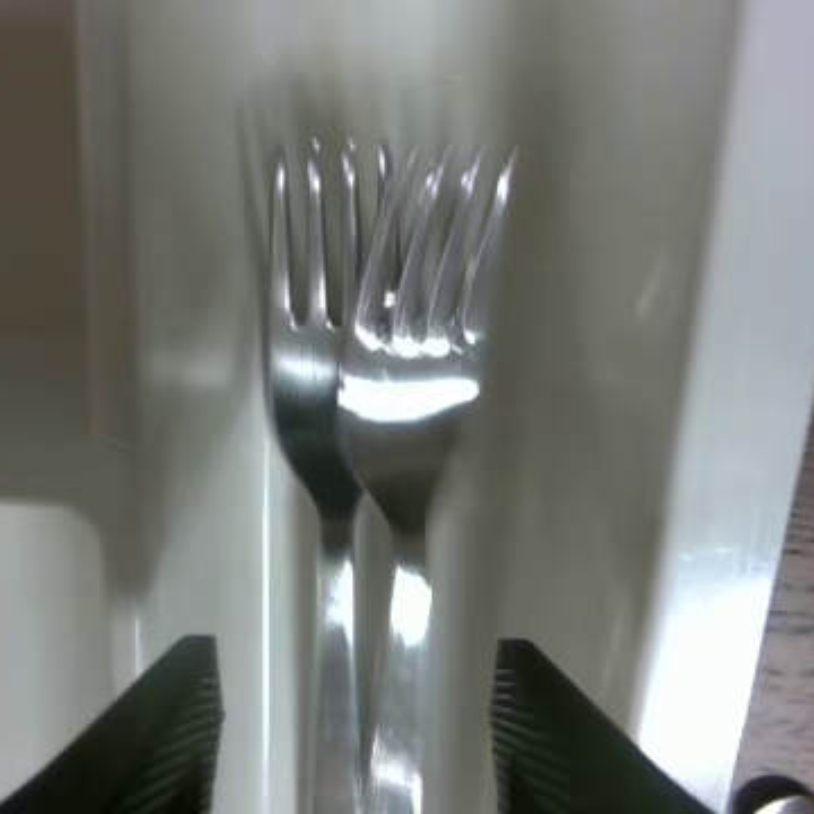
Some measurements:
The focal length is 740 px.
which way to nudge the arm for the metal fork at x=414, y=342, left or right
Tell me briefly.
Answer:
Right, I think.
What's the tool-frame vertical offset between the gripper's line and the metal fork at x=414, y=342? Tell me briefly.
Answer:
0.023 m up.
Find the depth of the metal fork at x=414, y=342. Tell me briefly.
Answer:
0.142 m, roughly.
